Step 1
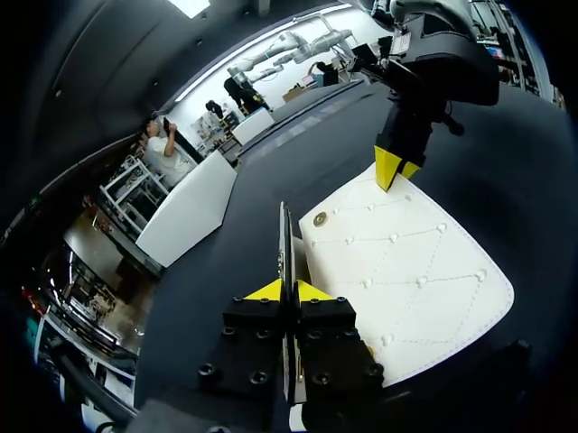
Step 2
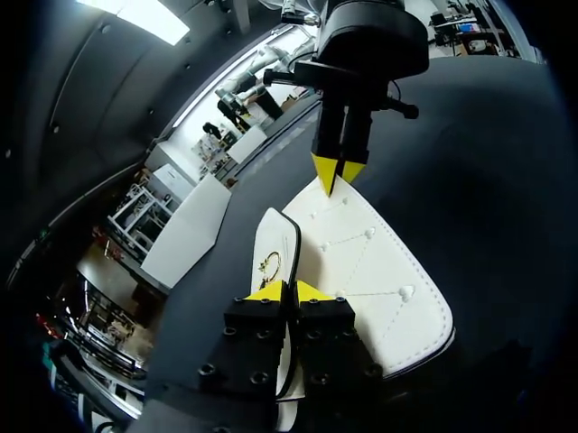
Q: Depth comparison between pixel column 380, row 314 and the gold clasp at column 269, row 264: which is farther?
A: The gold clasp at column 269, row 264.
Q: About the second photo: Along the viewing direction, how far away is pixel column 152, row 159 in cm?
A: Approximately 436.7 cm.
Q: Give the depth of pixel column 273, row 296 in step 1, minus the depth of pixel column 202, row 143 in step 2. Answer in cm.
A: -478.0 cm.
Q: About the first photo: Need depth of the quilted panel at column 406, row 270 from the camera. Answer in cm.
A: Approximately 10.9 cm.
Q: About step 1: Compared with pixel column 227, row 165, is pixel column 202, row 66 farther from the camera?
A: Yes.
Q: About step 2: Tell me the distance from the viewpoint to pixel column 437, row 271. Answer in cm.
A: Approximately 11.0 cm.
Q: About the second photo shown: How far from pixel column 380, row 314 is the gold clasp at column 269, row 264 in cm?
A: Approximately 10.6 cm.
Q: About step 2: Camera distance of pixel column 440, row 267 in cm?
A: Approximately 11.1 cm.
